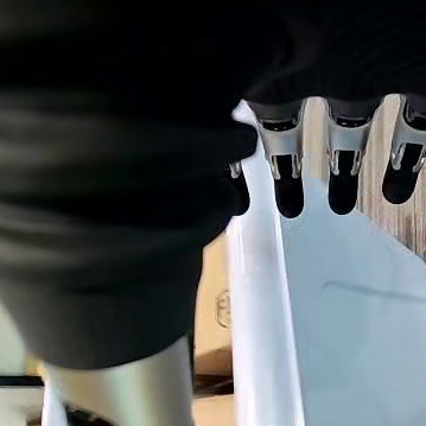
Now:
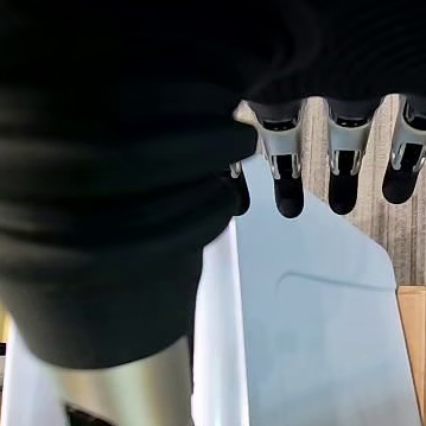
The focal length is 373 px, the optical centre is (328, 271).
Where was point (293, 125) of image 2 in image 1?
on the gripper
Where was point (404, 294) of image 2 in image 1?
out of view
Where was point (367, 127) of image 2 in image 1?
on the gripper
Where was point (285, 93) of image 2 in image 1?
on the gripper
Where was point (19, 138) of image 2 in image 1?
on the gripper
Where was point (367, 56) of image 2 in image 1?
on the gripper
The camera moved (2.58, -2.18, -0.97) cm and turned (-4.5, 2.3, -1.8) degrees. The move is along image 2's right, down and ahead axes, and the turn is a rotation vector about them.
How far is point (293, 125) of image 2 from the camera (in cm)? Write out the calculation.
In image 1: it moves with the camera, so can't triangulate
Estimated depth ≈ 13.1 cm
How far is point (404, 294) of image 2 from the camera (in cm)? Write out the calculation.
In image 1: out of view, so can't triangulate
Estimated depth ≈ 43.9 cm
